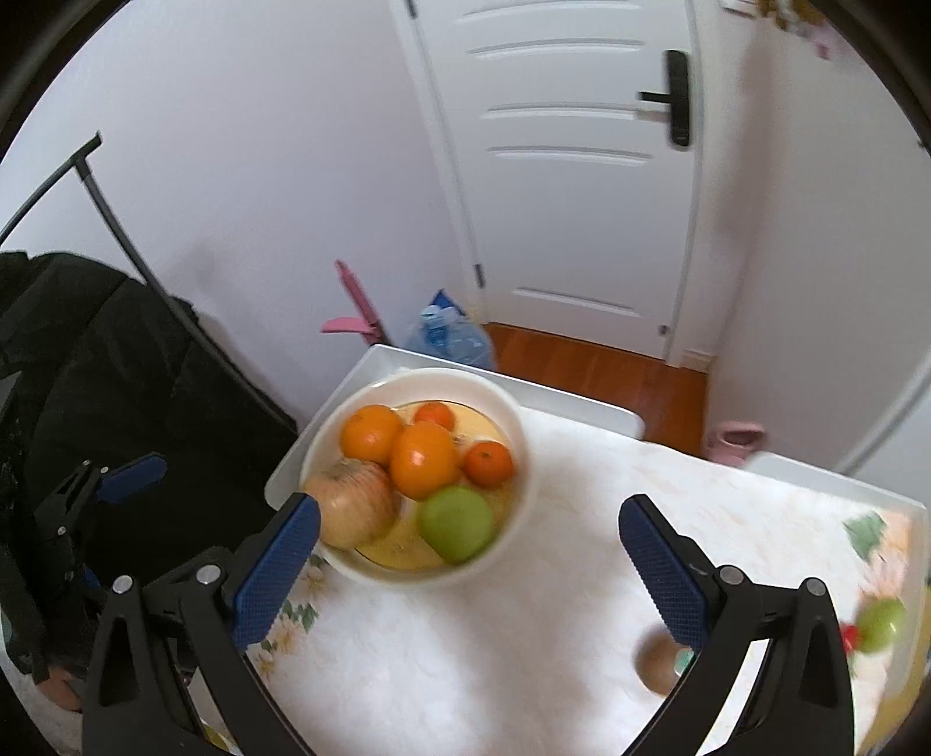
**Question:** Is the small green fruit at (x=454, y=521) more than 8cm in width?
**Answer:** No

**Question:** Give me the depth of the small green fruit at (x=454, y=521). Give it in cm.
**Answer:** About 22.0cm.

